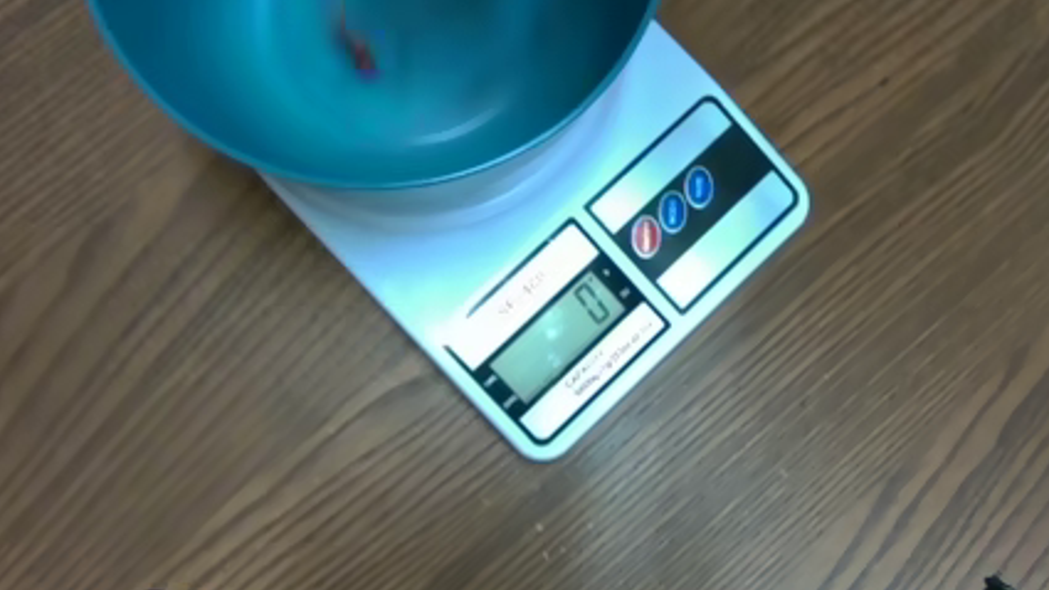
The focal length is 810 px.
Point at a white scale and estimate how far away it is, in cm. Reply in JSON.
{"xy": [551, 265], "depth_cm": 29.9}
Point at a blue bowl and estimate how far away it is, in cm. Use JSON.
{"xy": [497, 1], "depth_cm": 28.8}
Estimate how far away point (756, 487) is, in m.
0.32
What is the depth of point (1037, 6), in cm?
34.8
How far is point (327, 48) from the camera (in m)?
0.28
